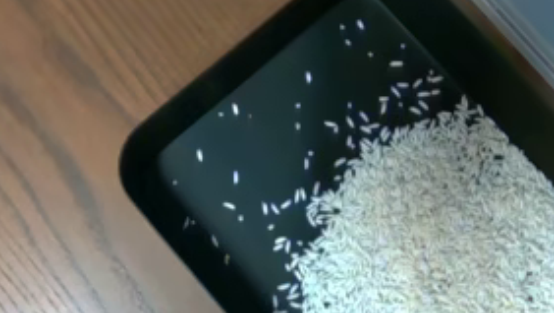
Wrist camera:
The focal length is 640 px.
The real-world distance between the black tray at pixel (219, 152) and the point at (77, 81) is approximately 3.5 inches.
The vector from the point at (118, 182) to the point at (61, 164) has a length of 1.4 inches.
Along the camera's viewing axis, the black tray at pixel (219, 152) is 13.7 inches out.
